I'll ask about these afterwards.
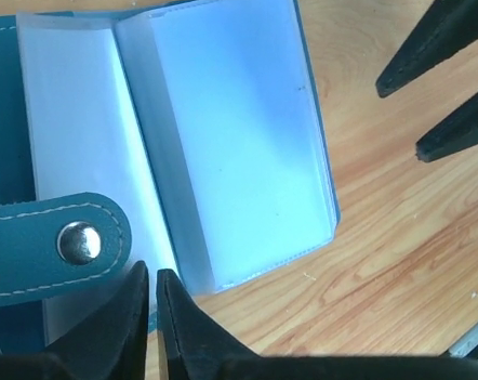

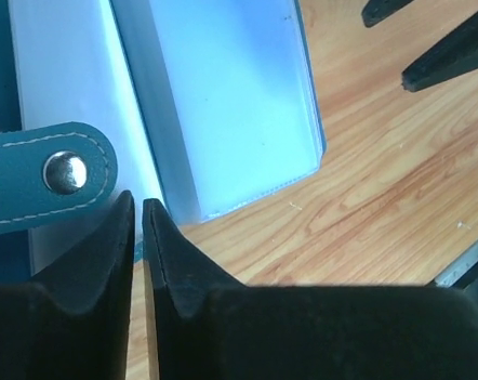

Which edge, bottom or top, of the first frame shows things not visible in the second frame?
top
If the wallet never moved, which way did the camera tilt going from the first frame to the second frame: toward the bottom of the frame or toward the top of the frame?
toward the bottom of the frame
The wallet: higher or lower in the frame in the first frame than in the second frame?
lower
